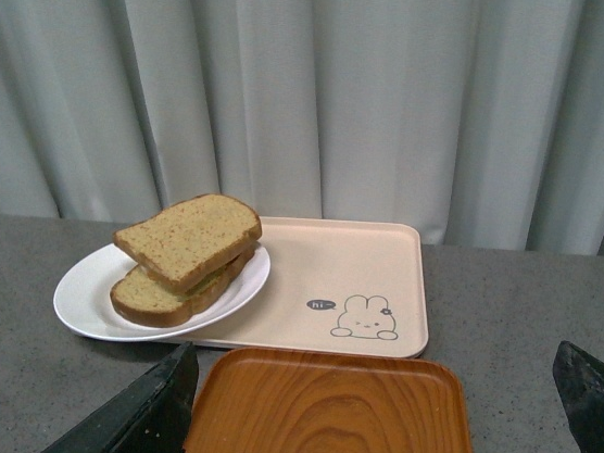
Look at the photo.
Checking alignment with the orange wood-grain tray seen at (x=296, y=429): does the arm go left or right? left
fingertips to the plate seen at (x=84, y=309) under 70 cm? Yes
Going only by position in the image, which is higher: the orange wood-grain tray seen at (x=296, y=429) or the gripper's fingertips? The gripper's fingertips
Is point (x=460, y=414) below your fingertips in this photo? Yes
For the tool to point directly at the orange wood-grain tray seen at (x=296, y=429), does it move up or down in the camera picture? down
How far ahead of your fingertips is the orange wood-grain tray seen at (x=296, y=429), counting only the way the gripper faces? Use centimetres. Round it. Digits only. 16
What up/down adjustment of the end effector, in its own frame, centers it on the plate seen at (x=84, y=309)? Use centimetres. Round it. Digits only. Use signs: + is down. 20
